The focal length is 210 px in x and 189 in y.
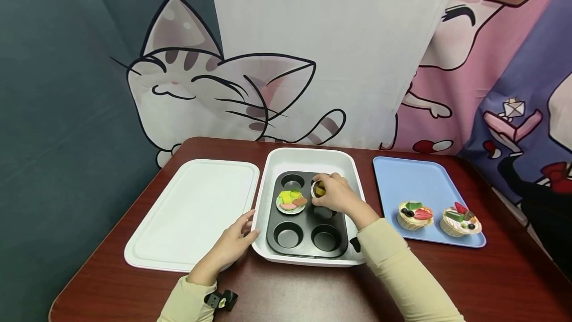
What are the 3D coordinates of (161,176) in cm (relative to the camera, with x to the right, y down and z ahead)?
(-37.3, 5.1, 61.9)

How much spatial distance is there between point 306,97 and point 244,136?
280mm

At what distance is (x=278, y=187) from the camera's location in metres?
0.578

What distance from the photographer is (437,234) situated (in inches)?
19.48

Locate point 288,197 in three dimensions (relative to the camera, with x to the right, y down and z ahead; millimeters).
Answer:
(4, 97, 500)

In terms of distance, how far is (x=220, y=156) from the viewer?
70.9 cm

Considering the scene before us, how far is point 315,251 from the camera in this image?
0.444 m

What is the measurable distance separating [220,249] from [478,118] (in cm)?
78.0

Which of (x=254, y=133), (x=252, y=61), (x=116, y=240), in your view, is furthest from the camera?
(x=254, y=133)

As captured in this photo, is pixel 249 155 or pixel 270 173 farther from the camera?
pixel 249 155

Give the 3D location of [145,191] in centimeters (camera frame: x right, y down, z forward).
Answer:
(-39.3, 9.4, 57.8)

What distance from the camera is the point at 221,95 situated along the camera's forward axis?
25.60 inches

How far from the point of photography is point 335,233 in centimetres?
48.4

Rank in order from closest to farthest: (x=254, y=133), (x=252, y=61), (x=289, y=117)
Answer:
1. (x=252, y=61)
2. (x=289, y=117)
3. (x=254, y=133)

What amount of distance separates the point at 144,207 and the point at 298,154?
0.436 metres

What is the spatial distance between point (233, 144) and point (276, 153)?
222 mm

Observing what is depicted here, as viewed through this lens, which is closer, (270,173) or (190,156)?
(270,173)

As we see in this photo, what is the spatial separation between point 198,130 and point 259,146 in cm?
22.9

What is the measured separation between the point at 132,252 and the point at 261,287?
28.7 cm

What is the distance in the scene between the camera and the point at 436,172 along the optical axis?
635 mm

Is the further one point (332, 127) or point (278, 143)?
point (278, 143)

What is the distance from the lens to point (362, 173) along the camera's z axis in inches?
26.13

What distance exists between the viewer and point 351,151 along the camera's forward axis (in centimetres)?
76.7
